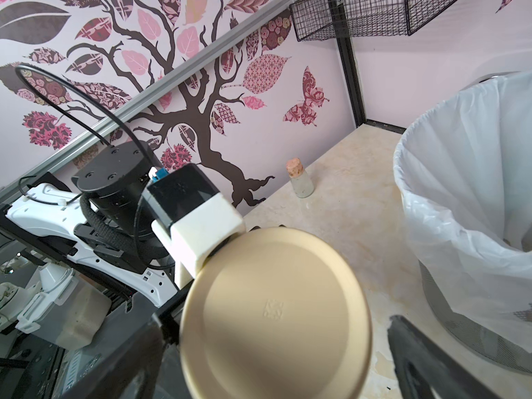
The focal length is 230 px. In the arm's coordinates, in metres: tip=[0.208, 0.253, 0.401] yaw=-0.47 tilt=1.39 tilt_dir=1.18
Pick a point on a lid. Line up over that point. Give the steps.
Lid: pixel (275, 332)
Where the gripper would land: (276, 332)
Offset right in the image ≈ 0.000 m
Offset up in the image ≈ -0.001 m
Image right, in the arm's axes = (cos(yaw), sin(yaw)) = (cos(-0.47), sin(-0.47)) = (0.892, -0.453)
Image up, in the arm's axes = (-sin(yaw), cos(yaw)) = (0.453, 0.892)
Move = offset right × image right + offset up × image up = 0.000 × (0.892, -0.453) + (-0.001) × (0.453, 0.892) = (0.000, -0.001) m
Goal = tip + move = (0.208, 0.253) + (0.000, -0.001) = (0.208, 0.252) m
Length of the move = √(0.000² + (-0.001)²) = 0.001 m
Lined up before moving (within 0.02 m)? 0.001 < 0.02, so yes
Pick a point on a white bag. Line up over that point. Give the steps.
White bag: pixel (506, 159)
Where the gripper would land: (276, 332)
Offset right in the image ≈ 0.274 m
Offset up in the image ≈ 0.248 m
Image right, in the arm's axes = (cos(yaw), sin(yaw)) = (cos(-0.47), sin(-0.47)) = (0.892, -0.453)
Image up, in the arm's axes = (-sin(yaw), cos(yaw)) = (0.453, 0.892)
Move = offset right × image right + offset up × image up = 0.274 × (0.892, -0.453) + 0.248 × (0.453, 0.892) = (0.357, 0.097) m
Goal = tip + move = (0.208, 0.253) + (0.357, 0.097) = (0.565, 0.350) m
Length of the move = √(0.357² + 0.097²) = 0.370 m
Lined up before moving (within 0.02 m)? 0.370 ≥ 0.02, so no
